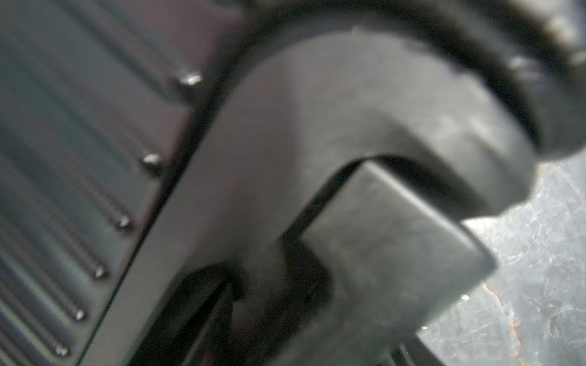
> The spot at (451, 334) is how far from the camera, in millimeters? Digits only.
245
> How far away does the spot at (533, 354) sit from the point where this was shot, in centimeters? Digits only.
22.9
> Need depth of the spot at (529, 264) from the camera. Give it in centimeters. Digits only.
21.8
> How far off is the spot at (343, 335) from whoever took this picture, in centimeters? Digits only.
5.1
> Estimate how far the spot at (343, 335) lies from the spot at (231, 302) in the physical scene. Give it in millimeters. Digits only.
43
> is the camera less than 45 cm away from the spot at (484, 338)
Yes.
